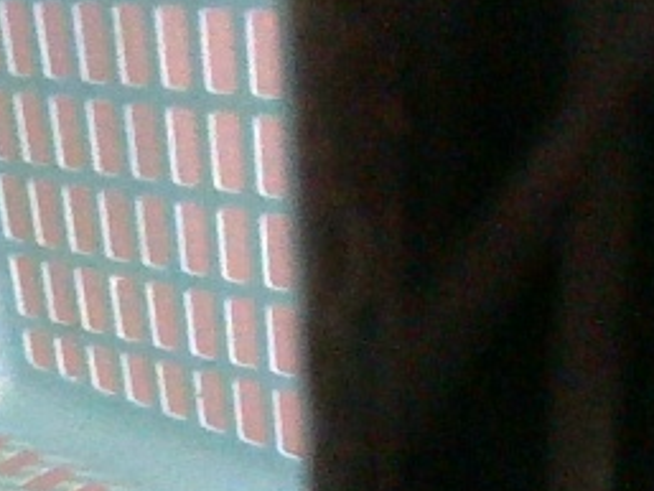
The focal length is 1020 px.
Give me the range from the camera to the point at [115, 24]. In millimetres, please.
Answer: 288
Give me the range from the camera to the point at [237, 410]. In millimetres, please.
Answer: 307
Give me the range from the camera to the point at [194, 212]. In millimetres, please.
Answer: 295
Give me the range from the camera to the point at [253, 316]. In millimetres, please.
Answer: 295
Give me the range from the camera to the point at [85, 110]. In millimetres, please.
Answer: 304
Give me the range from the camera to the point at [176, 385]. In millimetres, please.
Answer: 317
